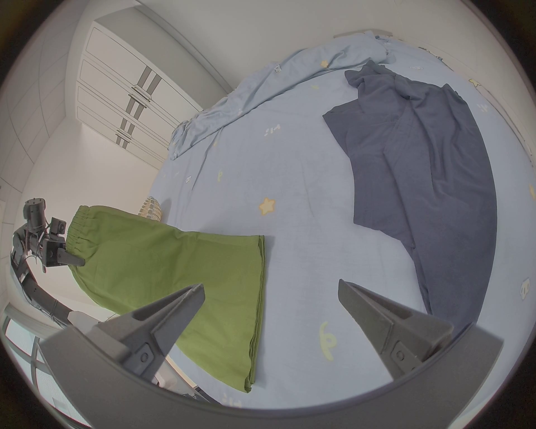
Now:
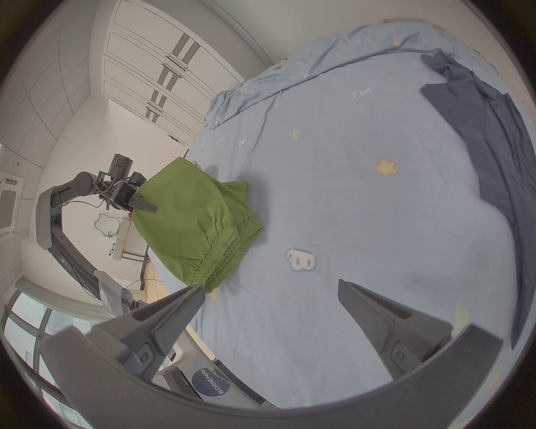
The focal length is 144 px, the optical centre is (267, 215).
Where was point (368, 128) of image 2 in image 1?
[264, 168]
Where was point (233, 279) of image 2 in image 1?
hidden
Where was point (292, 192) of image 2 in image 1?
[208, 228]
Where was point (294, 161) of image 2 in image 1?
[213, 201]
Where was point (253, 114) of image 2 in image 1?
[200, 150]
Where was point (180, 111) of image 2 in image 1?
[147, 138]
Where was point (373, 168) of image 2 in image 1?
[258, 207]
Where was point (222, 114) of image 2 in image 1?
[179, 146]
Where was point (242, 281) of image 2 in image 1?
hidden
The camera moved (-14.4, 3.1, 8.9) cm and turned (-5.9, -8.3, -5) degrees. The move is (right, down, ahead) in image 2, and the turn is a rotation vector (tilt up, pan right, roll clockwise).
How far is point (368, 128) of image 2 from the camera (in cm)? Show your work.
Match in image 1: (264, 168)
Lens distortion: too large to triangulate
Depth ≈ 21.6 cm
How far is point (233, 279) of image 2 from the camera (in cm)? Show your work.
Match in image 1: hidden, so can't triangulate
Depth ≈ 28.5 cm
